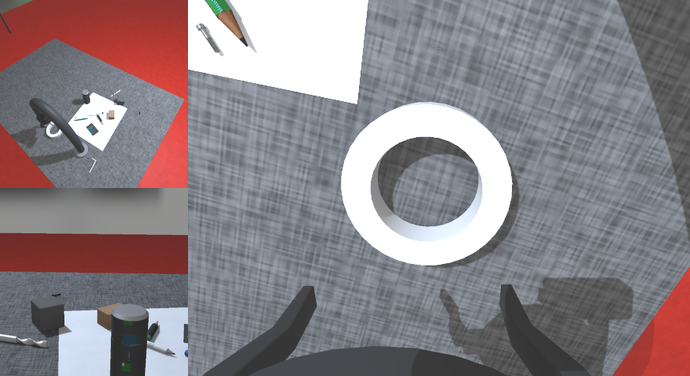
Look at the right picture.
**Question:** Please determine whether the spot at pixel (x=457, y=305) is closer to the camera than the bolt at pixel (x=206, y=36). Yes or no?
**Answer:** No

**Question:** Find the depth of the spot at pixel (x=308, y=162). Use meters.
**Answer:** Somewhere near 0.22 meters.

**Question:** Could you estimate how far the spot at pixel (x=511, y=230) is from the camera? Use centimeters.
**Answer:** 24 centimeters, roughly.

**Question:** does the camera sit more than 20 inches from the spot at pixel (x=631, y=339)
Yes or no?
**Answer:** No

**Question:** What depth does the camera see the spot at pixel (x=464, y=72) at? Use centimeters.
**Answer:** Approximately 20 centimeters.

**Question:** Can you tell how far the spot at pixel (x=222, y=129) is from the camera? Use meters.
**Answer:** Somewhere near 0.21 meters.

